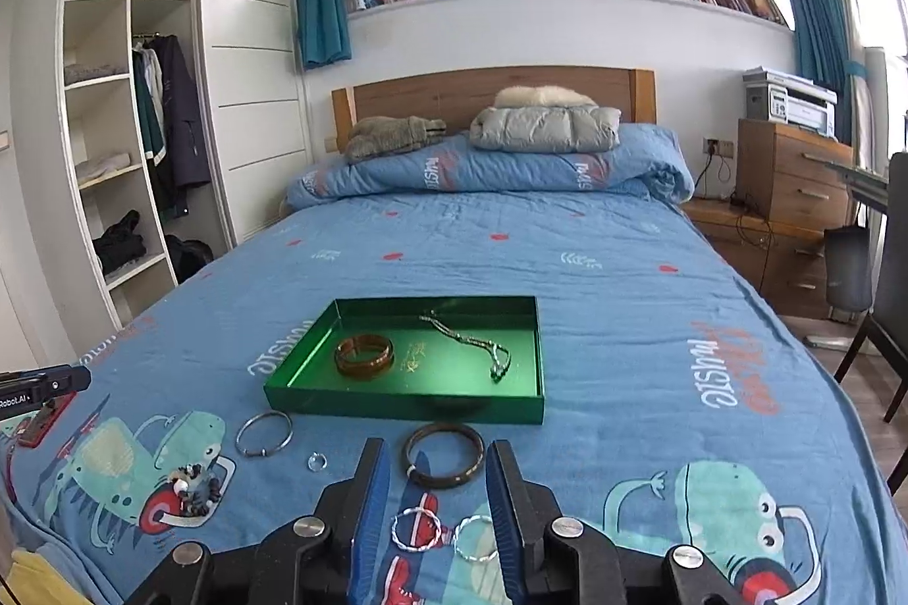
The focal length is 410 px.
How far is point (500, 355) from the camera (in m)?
0.49
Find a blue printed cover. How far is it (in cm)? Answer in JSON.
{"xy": [645, 160], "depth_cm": 118.8}
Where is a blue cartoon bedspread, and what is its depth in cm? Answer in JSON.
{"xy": [693, 422], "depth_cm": 34.7}
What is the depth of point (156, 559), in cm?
27.4
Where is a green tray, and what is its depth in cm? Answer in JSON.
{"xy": [436, 378], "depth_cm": 46.1}
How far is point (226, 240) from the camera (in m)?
1.60
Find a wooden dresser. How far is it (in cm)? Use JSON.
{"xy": [770, 232], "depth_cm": 121.0}
